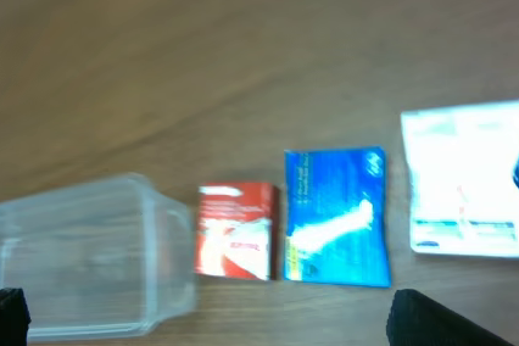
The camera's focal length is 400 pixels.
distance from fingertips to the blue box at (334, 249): 251 mm
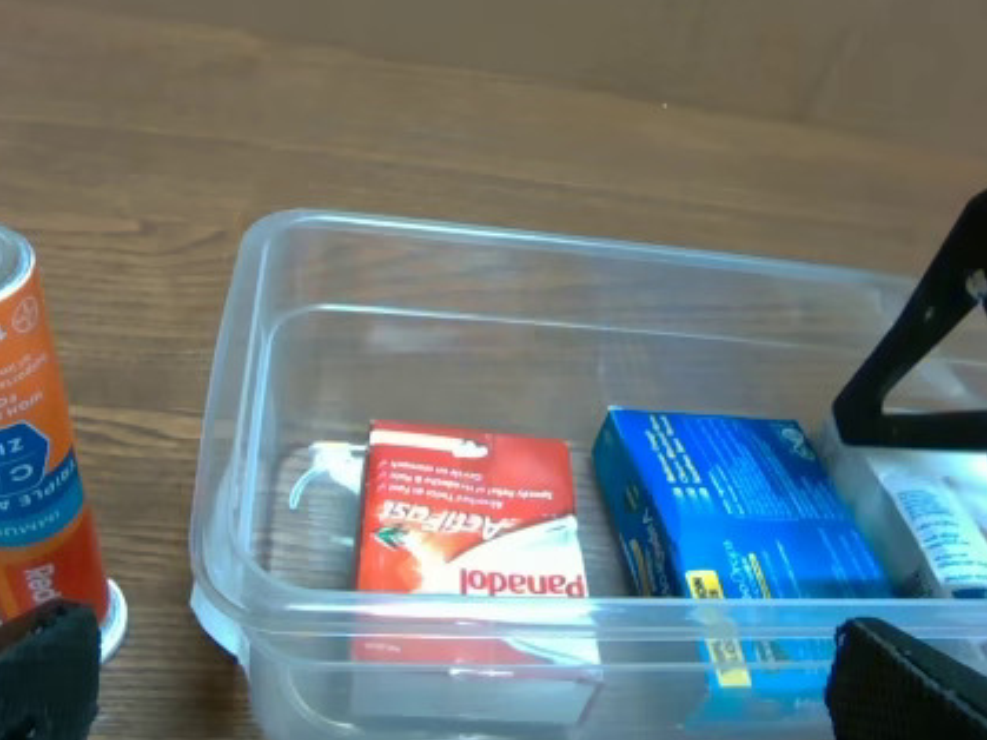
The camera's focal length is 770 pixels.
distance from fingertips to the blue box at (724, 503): 186 mm
